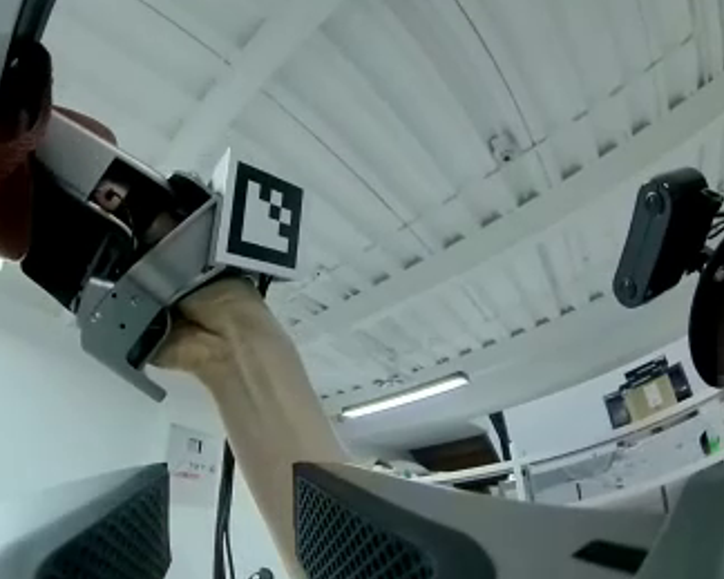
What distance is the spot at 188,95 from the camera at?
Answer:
41.9 in
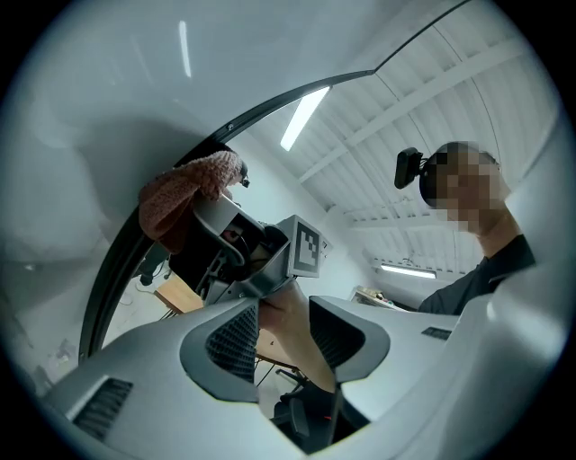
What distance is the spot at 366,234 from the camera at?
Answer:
111.6 in
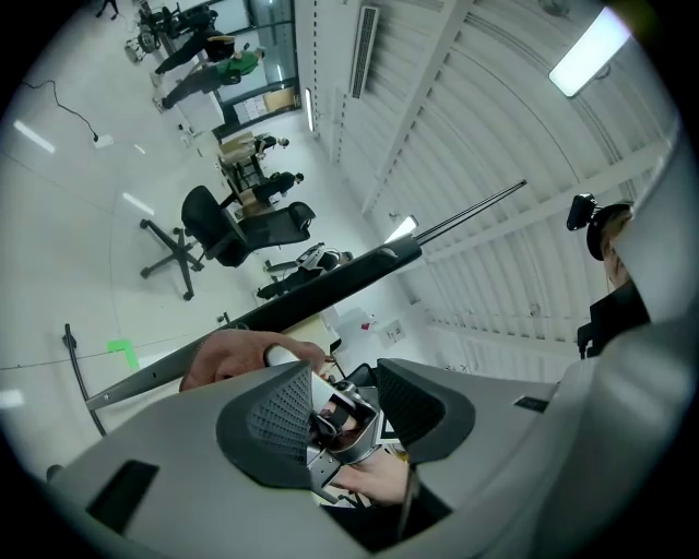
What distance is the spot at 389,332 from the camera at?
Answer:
137.7 in
